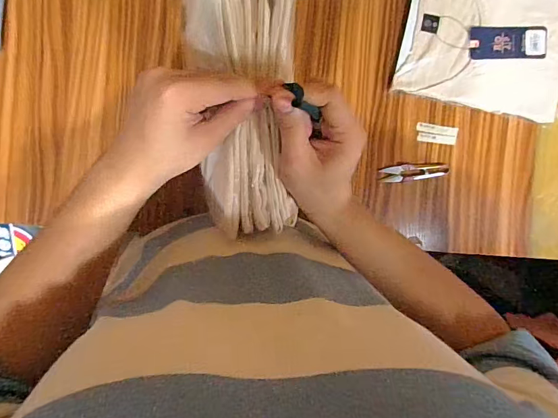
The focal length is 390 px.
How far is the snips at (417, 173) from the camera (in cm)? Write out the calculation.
Edges: (377, 176), (449, 167)
Actual size ≈ 10.8 cm
Size in pixels = √((449 − 377)² + (176 − 167)²) = 73 px
Distance = focal length × actual size ÷ size in pixels = 390 × 10.8 ÷ 73 = 57.7 cm
